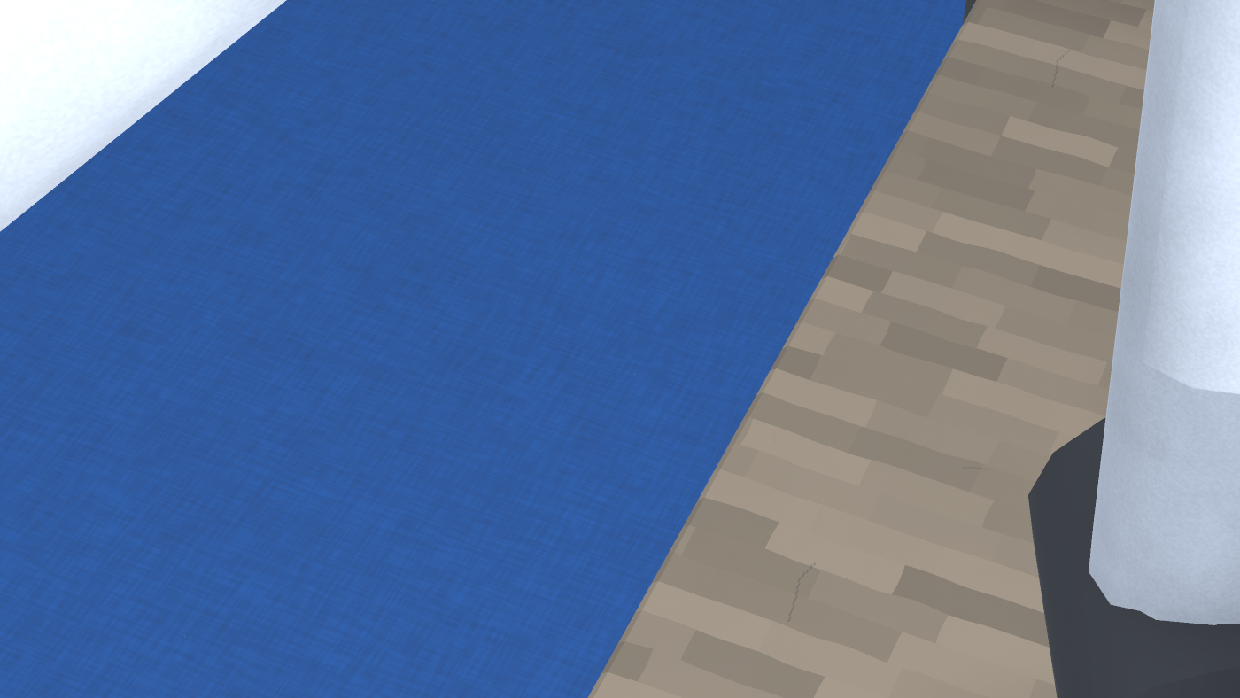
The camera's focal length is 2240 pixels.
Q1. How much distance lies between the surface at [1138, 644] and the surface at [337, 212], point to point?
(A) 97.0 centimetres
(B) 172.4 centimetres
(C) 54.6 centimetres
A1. (B)

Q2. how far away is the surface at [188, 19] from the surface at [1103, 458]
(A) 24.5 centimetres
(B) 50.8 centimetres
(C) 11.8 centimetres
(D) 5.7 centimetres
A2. (A)

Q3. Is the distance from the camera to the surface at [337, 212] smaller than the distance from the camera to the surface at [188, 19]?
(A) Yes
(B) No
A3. (B)

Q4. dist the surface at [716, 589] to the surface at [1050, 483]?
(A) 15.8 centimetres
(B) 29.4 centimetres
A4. (A)

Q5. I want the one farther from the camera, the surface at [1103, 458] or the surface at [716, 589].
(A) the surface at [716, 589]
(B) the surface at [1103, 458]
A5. (A)

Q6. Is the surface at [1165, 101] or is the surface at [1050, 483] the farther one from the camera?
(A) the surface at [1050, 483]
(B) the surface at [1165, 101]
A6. (A)

